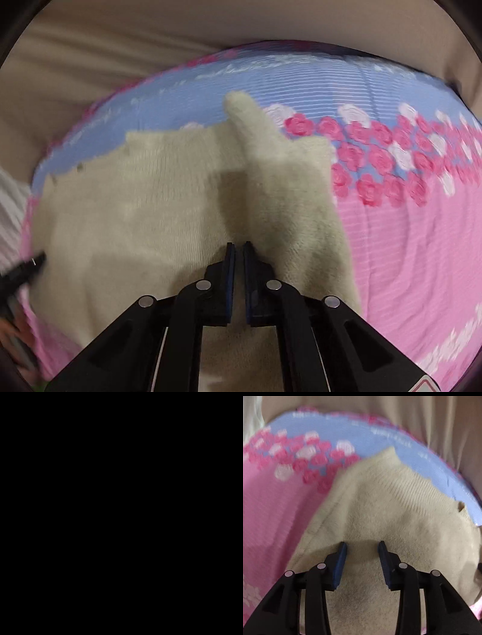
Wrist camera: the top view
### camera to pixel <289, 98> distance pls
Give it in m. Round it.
0.19 m

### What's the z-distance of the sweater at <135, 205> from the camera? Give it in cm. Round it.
16 cm

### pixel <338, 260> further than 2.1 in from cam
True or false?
true

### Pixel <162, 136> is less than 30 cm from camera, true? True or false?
true

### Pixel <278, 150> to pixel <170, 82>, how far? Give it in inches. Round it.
11 in

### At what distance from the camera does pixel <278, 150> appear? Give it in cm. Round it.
14 cm

